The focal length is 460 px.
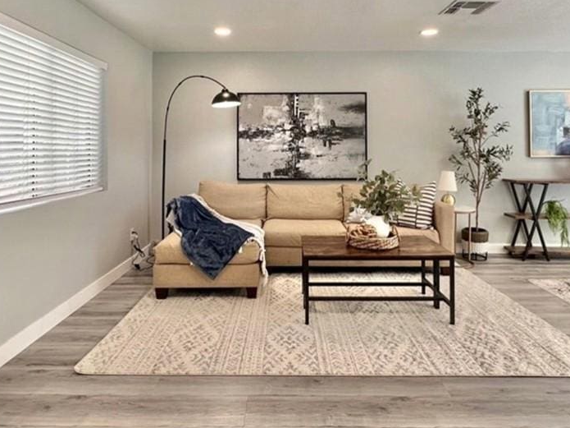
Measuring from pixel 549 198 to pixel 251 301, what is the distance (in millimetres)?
4052

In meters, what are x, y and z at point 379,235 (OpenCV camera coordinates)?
(0.71, 0.16, 3.47)

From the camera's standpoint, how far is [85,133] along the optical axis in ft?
13.1

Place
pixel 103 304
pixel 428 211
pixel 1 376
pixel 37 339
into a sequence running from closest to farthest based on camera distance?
pixel 1 376
pixel 37 339
pixel 103 304
pixel 428 211

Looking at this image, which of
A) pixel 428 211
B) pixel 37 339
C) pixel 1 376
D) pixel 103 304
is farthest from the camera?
pixel 428 211

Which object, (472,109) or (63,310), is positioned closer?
(63,310)

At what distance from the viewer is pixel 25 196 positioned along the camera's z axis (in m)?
3.16

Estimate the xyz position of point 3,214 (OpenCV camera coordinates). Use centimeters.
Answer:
(-163, 0, 276)

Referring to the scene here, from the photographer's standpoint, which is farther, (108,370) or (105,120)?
(105,120)

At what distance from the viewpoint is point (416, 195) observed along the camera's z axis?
360 cm

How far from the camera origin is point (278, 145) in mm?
5619

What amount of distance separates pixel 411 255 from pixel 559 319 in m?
1.23

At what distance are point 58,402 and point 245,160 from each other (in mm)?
3763

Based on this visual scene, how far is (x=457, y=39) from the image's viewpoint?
15.8 ft

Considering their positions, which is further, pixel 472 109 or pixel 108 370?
pixel 472 109

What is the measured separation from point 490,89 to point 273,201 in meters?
2.99

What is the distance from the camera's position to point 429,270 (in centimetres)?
455

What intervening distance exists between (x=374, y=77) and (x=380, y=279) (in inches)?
100

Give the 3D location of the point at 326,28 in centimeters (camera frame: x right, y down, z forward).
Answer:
(40, -178, 438)

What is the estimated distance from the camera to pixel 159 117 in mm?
5674

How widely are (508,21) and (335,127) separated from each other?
2.15 metres

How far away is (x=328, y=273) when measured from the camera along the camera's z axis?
4.76 meters

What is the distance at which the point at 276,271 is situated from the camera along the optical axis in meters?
4.87
